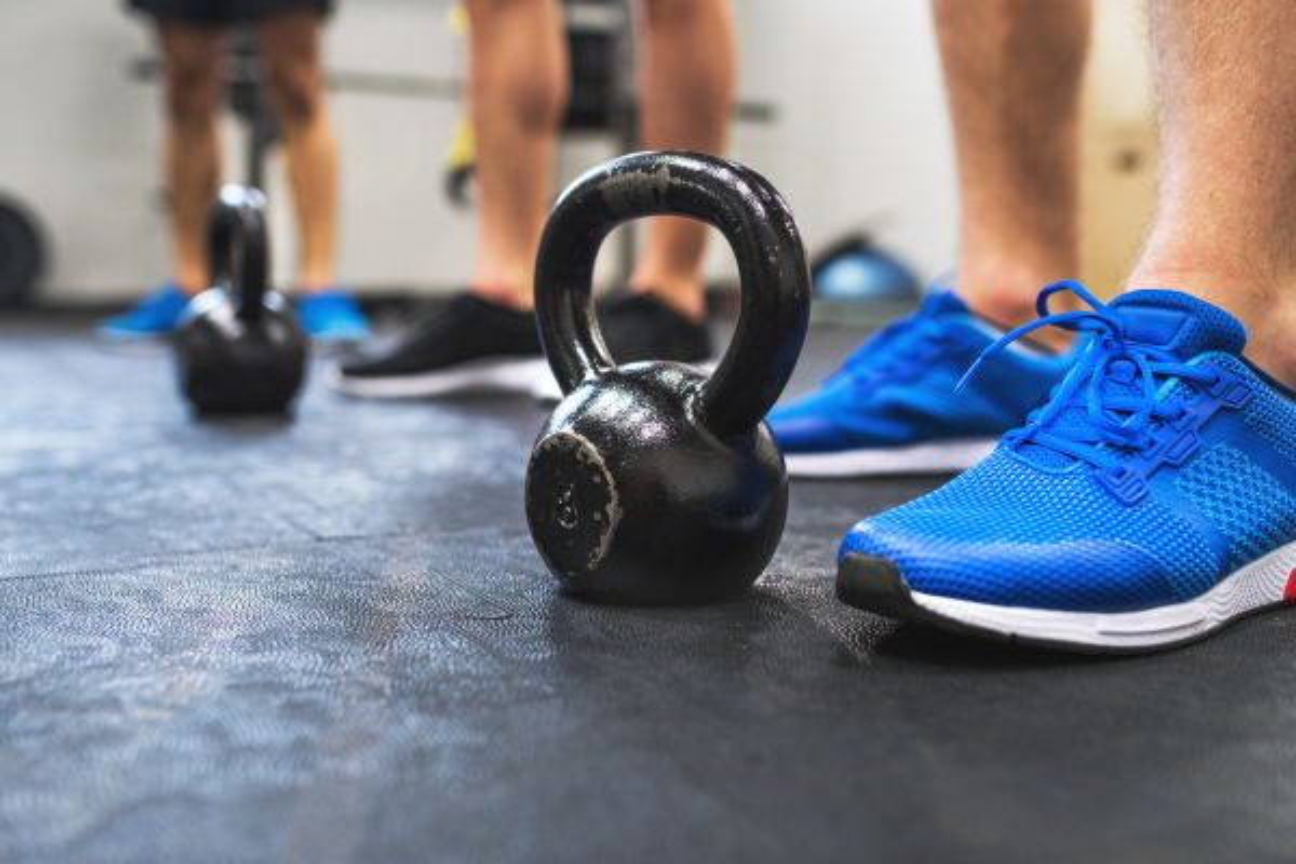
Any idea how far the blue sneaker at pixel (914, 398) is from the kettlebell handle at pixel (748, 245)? 0.401 meters
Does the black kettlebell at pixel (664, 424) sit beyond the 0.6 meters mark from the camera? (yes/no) yes
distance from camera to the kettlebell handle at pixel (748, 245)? 0.723 meters
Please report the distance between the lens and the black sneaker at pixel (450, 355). 1.598 meters
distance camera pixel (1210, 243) 0.809 meters
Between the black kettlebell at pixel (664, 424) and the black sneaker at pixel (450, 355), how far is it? 0.875 meters
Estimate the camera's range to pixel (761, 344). 0.731 meters
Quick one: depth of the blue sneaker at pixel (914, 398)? 1.099 meters
